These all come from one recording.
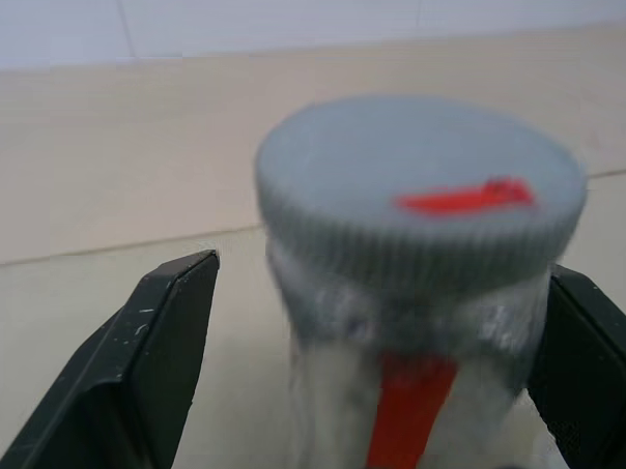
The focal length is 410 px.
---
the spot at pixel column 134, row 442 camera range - 2.4 in.
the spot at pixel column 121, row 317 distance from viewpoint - 2.6 in.
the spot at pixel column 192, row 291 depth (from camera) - 3.2 in.
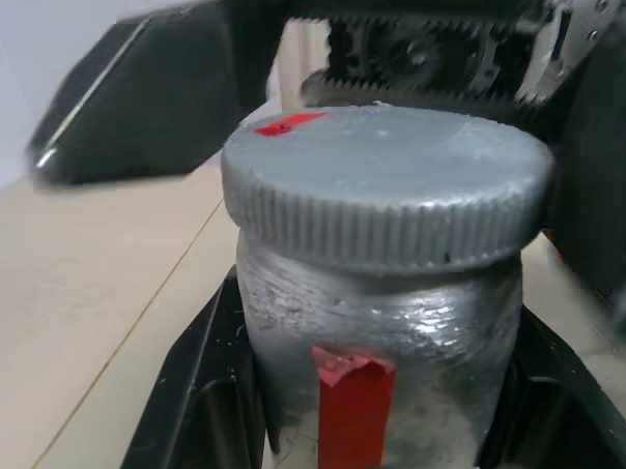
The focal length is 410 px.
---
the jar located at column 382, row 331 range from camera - 2.1 in.
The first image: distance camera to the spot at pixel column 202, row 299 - 3.4 in.
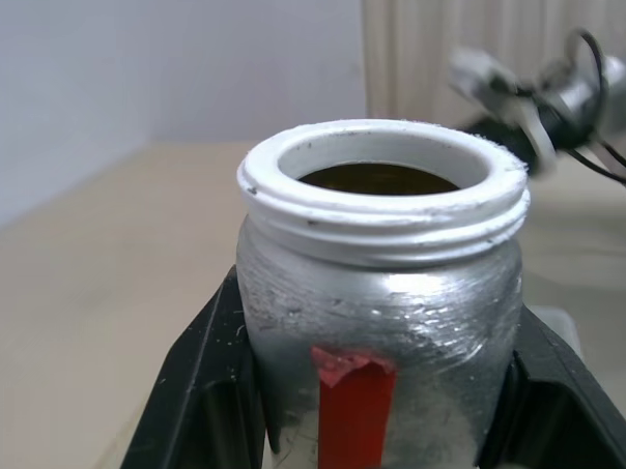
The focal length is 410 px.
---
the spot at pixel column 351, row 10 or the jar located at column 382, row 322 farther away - The spot at pixel column 351, row 10.
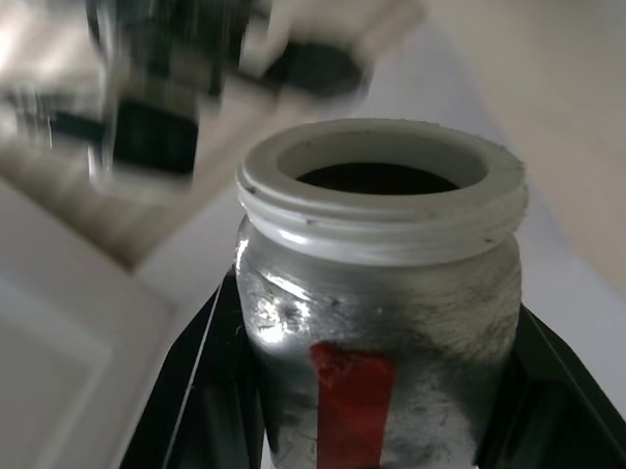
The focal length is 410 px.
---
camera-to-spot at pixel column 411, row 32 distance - 31.3 in.
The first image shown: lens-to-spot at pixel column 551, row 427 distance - 2.9 in.
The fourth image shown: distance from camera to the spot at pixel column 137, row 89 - 7.0 in.
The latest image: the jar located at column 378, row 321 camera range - 2.2 in.
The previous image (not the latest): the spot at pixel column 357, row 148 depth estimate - 2.8 in.
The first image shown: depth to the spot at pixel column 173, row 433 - 2.8 in.
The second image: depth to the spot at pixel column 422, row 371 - 2.2 in.
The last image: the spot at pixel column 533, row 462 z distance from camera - 2.5 in.
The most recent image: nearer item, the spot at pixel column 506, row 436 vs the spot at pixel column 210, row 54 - The spot at pixel column 506, row 436.
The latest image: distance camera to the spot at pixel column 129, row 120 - 7.1 in.
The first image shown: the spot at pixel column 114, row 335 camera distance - 2.5 in.
